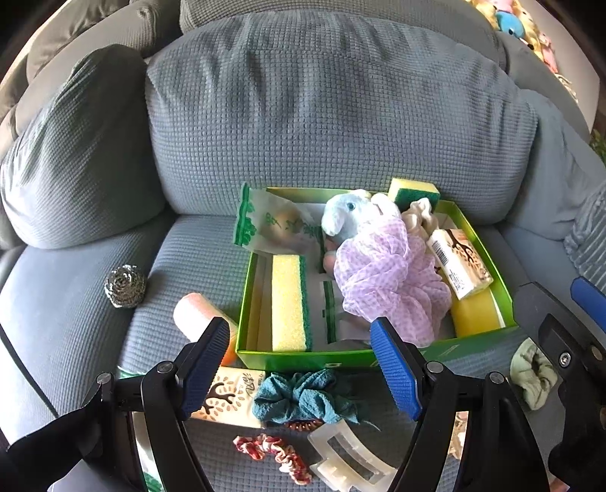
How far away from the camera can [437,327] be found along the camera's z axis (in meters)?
0.177

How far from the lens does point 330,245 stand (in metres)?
0.252

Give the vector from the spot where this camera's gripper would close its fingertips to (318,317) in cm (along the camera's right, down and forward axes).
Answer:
(1.5, 1.4, 6.7)

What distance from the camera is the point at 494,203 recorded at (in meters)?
0.293

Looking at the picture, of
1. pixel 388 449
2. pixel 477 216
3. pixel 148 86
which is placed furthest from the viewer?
pixel 477 216

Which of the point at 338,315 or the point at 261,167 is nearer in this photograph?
the point at 338,315

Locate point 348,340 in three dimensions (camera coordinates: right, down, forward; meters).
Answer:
(0.036, 0.062, 0.173)

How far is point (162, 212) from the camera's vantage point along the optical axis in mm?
362

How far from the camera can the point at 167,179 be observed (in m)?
0.286

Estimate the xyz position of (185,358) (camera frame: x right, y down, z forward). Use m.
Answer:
(-0.046, 0.038, 0.078)

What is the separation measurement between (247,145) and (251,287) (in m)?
0.160

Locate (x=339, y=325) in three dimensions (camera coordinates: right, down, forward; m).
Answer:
(0.030, 0.053, 0.185)

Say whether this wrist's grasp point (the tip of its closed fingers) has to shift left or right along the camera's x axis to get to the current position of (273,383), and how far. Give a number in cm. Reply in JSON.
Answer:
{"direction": "left", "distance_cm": 2.2}

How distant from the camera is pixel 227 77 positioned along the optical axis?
0.192 meters

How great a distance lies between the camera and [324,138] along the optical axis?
235mm

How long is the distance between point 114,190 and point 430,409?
1.379 feet

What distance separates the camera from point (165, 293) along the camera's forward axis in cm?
25.5

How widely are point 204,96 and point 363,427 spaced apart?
14.82 inches

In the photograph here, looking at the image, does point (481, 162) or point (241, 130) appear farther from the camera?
point (481, 162)

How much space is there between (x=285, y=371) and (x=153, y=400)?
13.7 cm

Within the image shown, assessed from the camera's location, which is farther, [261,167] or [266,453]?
[261,167]

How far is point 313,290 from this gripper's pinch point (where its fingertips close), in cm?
8.7

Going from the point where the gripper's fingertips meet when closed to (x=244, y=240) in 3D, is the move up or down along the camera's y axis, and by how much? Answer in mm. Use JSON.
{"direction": "up", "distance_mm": 52}

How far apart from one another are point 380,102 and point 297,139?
0.375 ft

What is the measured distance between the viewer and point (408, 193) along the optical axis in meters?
0.251

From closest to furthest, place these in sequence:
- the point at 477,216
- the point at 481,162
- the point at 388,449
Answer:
the point at 388,449 < the point at 481,162 < the point at 477,216

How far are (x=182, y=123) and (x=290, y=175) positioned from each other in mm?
150
